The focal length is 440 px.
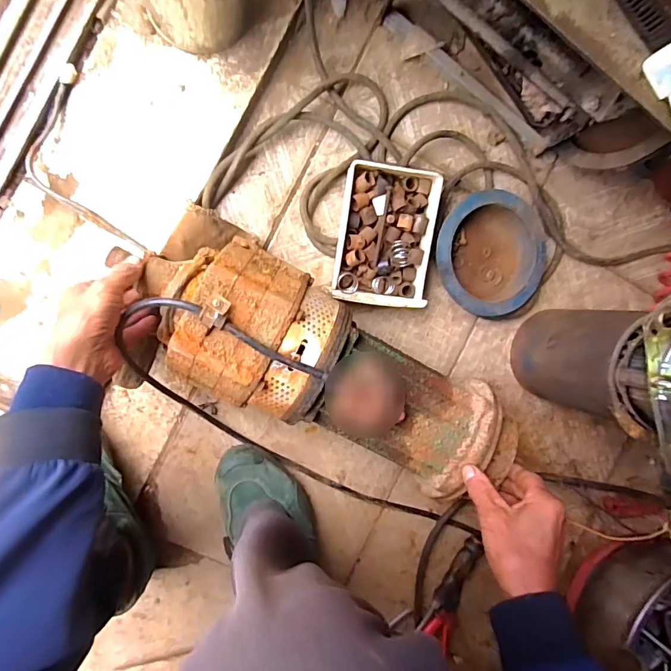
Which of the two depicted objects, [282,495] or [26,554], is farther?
[282,495]

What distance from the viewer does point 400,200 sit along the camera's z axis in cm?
53.2

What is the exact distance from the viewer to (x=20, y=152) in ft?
1.617

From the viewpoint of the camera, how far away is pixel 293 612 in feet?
0.589

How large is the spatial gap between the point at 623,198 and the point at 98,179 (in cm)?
71.7

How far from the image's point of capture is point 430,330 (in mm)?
608

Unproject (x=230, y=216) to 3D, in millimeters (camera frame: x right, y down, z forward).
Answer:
(-135, -153, 554)

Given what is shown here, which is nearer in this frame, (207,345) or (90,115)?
(207,345)

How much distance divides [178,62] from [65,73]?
12.8 centimetres

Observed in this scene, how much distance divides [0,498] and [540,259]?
611 mm

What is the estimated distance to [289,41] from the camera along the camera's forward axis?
1.801ft

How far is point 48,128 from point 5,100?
0.051 metres

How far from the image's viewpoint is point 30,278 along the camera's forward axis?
0.510m

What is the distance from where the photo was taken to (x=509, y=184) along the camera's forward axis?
61.0 cm

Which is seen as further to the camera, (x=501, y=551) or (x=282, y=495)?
(x=282, y=495)

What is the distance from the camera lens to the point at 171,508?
0.567m

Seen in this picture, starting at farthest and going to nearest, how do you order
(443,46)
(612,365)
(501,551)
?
1. (443,46)
2. (612,365)
3. (501,551)

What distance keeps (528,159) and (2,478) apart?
676 mm

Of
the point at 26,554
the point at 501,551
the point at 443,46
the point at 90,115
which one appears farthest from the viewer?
the point at 443,46

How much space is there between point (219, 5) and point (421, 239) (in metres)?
0.353

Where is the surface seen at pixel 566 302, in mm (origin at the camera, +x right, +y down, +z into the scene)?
(334, -47, 644)

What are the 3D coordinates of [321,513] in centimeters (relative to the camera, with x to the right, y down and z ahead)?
(-2.0, 24.3, 60.1)

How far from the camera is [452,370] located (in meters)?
0.619
